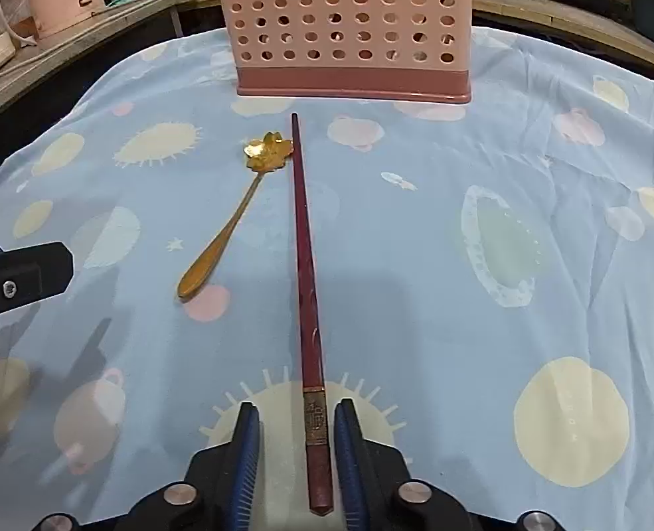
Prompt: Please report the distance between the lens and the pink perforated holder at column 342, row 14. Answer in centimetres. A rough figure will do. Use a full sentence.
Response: The distance between the lens and the pink perforated holder at column 342, row 14 is 24 cm.

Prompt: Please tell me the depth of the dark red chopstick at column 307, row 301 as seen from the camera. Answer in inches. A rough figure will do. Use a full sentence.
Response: Along the camera's viewing axis, the dark red chopstick at column 307, row 301 is 6 in out.

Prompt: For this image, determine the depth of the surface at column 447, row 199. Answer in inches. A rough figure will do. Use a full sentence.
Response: The camera is separated from the surface at column 447, row 199 by 8 in.

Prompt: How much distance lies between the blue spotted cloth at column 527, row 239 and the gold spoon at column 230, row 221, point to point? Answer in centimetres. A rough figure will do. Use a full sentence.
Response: The distance of the blue spotted cloth at column 527, row 239 from the gold spoon at column 230, row 221 is about 14 cm.

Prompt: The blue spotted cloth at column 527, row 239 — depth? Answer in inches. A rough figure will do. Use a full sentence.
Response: The blue spotted cloth at column 527, row 239 has a depth from the camera of 7 in.

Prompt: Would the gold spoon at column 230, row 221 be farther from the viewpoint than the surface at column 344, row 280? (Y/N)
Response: Y

